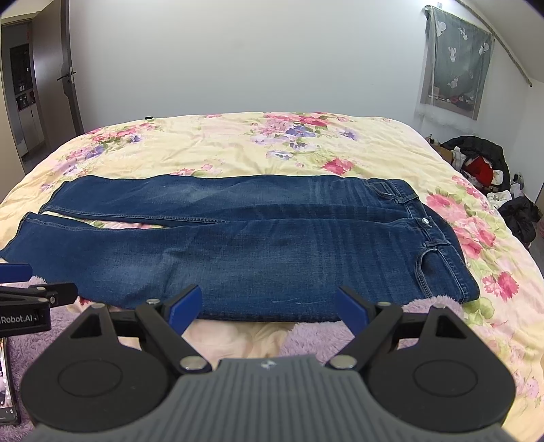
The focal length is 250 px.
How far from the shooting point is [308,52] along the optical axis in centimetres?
166.2

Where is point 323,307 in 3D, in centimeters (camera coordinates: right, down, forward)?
(7.2, 10.5, 32.3)

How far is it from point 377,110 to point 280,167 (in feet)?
5.96

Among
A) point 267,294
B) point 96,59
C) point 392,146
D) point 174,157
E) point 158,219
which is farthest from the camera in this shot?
point 96,59

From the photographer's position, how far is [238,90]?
186.6 cm

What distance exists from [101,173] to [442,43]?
2.68 meters

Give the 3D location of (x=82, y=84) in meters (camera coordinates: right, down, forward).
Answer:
(-1.851, -1.420, 1.680)

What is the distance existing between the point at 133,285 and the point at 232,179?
14.15 inches

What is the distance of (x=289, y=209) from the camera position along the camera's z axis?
48.3cm

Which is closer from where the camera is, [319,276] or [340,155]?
[319,276]

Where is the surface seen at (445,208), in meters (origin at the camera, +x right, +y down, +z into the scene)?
(0.428, -0.047, 0.512)

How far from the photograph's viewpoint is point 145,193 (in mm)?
552

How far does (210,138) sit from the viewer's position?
0.81 meters

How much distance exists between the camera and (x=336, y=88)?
1838 millimetres

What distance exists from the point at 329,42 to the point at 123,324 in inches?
87.16

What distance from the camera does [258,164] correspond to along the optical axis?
2.164 feet

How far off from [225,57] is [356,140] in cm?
152.6

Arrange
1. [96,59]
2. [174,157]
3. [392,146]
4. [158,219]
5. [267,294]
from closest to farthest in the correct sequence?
[267,294], [158,219], [174,157], [392,146], [96,59]

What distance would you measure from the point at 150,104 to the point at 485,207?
2.41m

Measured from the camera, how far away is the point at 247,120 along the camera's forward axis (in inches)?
37.62

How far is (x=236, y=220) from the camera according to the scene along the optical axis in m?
0.47

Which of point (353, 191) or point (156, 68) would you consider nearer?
point (353, 191)

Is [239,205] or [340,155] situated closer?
[239,205]
